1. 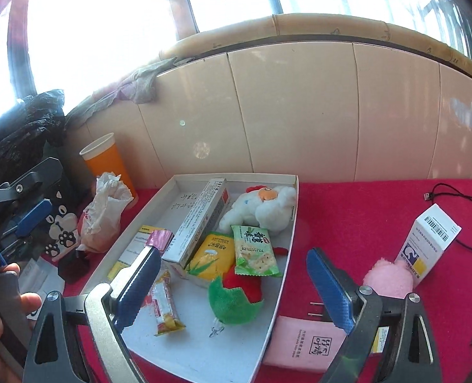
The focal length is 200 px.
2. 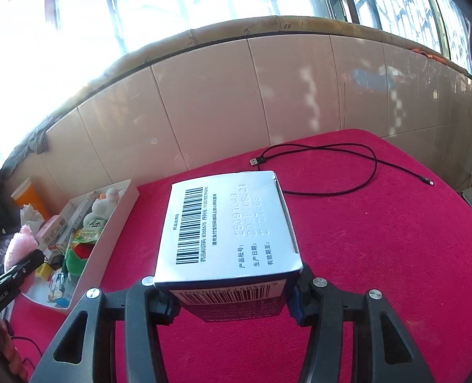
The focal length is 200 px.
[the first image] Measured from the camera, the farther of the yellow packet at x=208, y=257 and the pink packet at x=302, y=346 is the yellow packet.
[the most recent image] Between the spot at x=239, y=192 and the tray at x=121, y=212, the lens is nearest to the spot at x=239, y=192.
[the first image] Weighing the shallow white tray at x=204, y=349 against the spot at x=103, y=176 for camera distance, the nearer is the shallow white tray at x=204, y=349.
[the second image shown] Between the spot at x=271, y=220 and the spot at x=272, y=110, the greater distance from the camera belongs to the spot at x=272, y=110.
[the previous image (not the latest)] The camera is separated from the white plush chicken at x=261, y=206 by 240 millimeters.
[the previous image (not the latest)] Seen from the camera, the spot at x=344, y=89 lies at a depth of 241 millimeters.
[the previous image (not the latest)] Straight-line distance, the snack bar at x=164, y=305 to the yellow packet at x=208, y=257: 80 millimeters.
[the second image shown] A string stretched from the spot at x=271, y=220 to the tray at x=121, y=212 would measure 334 millimeters.
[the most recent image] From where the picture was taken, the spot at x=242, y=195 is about 86 millimeters away.
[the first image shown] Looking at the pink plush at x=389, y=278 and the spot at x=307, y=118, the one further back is the spot at x=307, y=118.
